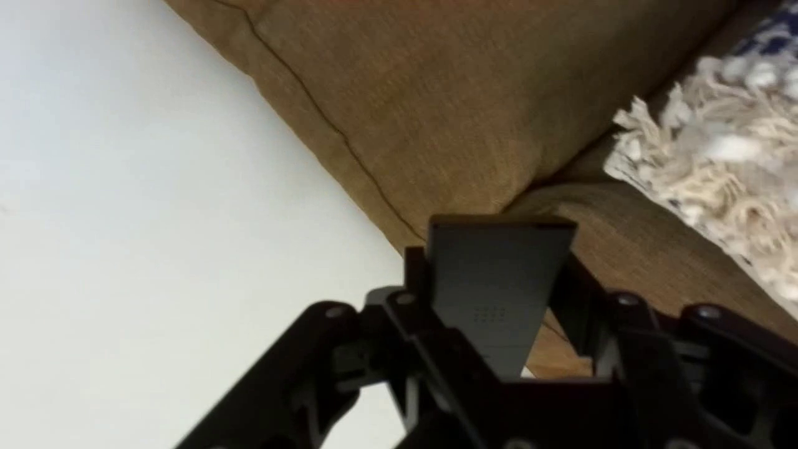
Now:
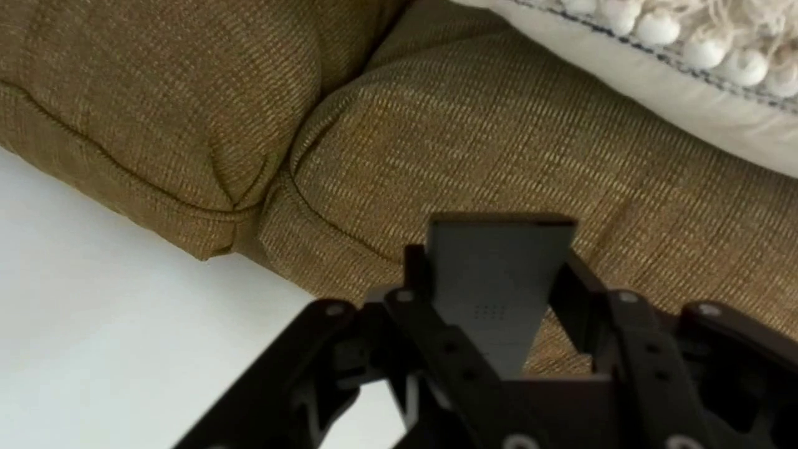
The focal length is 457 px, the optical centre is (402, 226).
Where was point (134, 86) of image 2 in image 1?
[414, 164]
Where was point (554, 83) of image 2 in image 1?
[715, 249]
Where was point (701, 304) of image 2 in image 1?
on the gripper
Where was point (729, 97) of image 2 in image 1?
out of view
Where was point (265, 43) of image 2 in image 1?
[506, 156]
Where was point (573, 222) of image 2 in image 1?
moved
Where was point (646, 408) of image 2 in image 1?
on the gripper
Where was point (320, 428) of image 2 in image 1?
on the gripper
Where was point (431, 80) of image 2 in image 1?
[617, 214]
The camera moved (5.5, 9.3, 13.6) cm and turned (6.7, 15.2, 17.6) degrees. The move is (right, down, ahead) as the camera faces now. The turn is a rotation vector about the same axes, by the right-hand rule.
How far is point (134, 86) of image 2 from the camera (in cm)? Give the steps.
In image 1: (414, 164)
Lens distortion: small
Without the rotation = (414, 164) rotated by (-6.7, -15.2, -17.6) degrees = (281, 234)
Parallax in y = 234 − 86 = 148 px
Pixels from centre = 234 − 226 = 8 px
Depth = (focal length × move down − pixels from centre × move ahead) ÷ parallax = (457 × 9.3 − 8 × 13.6) ÷ 148 = (4250.1 − 108.8) ÷ 148 = 4141.3 ÷ 148 = 28.0 cm
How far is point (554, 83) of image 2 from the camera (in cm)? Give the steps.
In image 1: (715, 249)
Lens distortion: small
Without the rotation = (715, 249) rotated by (-6.7, -15.2, -17.6) degrees = (564, 229)
Parallax in y = 229 − 83 = 146 px
Pixels from centre = 229 − 226 = 3 px
Depth = (focal length × move down − pixels from centre × move ahead) ÷ parallax = (457 × 9.3 − 3 × 13.6) ÷ 146 = (4250.1 − 40.8) ÷ 146 = 4209.3 ÷ 146 = 28.8 cm
